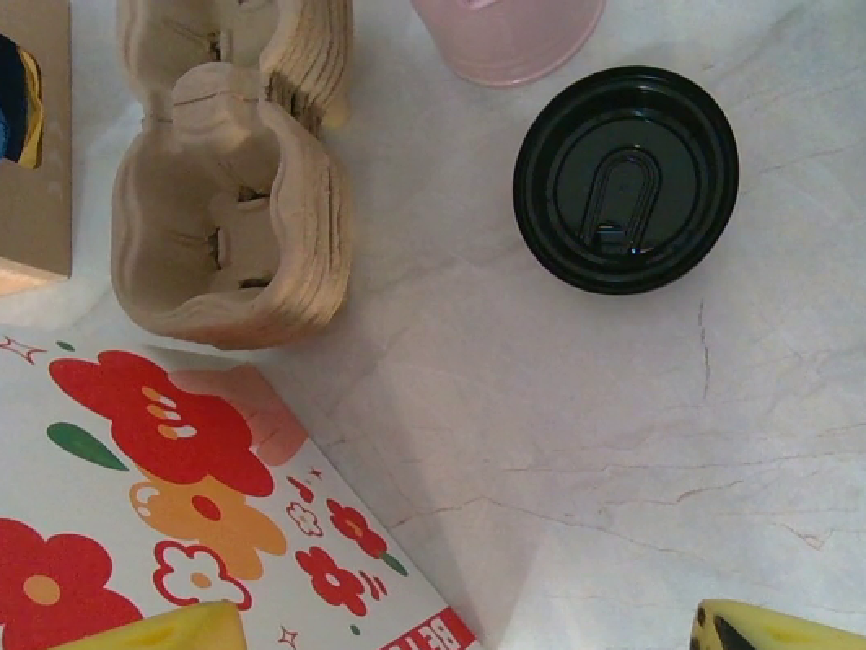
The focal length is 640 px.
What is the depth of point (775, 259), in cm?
27.9
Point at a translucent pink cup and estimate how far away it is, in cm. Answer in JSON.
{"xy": [498, 41], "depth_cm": 29.4}
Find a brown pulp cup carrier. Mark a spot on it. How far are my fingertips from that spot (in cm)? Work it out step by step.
Where the fingertips would meet: at (466, 634), depth ≈ 9.3 cm
Brown pulp cup carrier: at (230, 194), depth ≈ 32.5 cm
Forward = object depth - fingertip depth = 32.5 - 9.3 = 23.2 cm
Right of the fingertips ≈ -11.7 cm
Down from the fingertips ≈ -13.6 cm
Distance = √(forward² + right² + down²) = √(23.2² + (-11.7)² + (-13.6)²) = 29.3 cm
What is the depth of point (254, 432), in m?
0.30
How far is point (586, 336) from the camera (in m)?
0.30
